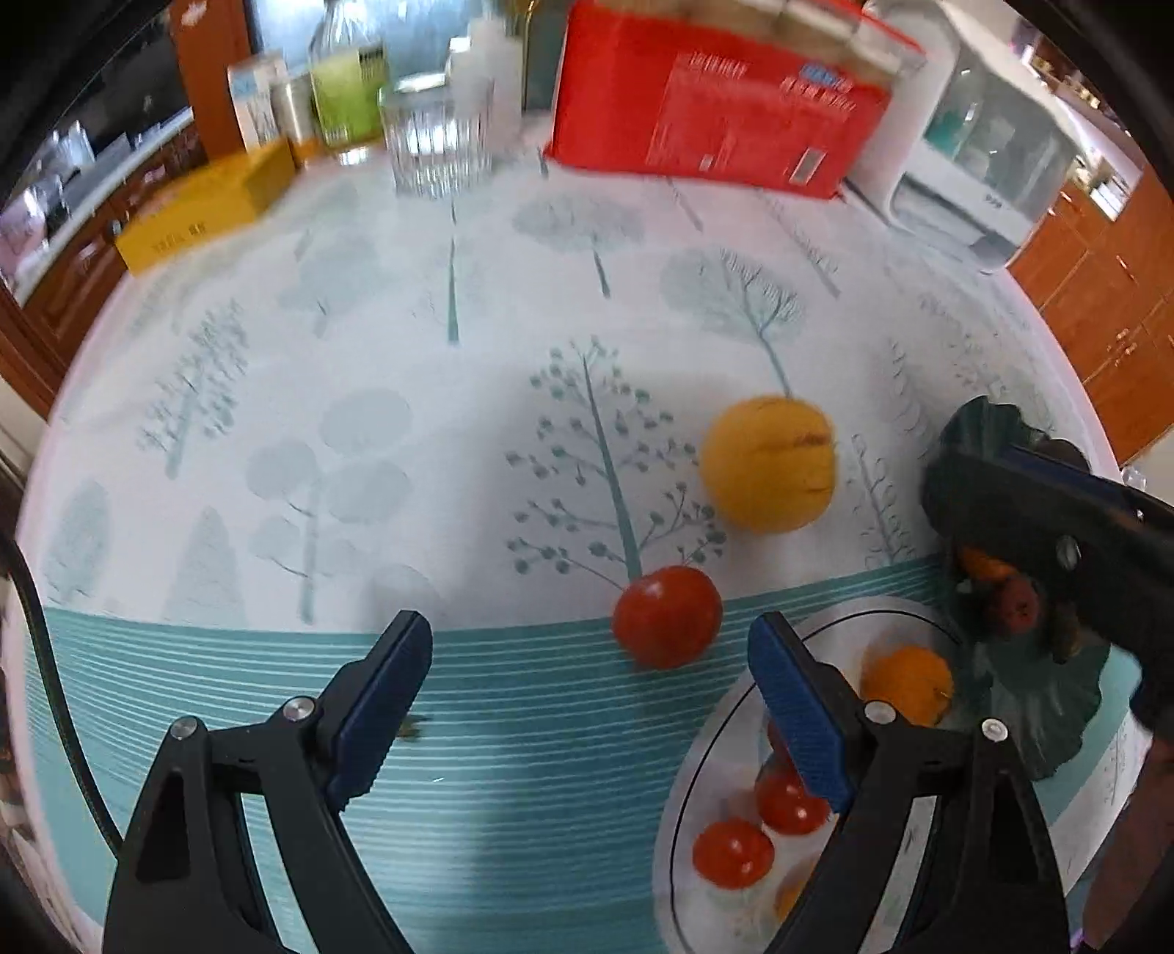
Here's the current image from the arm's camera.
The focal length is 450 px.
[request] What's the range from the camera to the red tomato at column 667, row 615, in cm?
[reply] 13.4 cm.
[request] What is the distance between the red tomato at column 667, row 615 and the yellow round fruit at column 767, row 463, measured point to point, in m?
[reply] 0.058 m.
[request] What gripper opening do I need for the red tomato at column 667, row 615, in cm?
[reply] 3.6 cm.
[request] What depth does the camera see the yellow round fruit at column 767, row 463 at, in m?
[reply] 0.138 m.
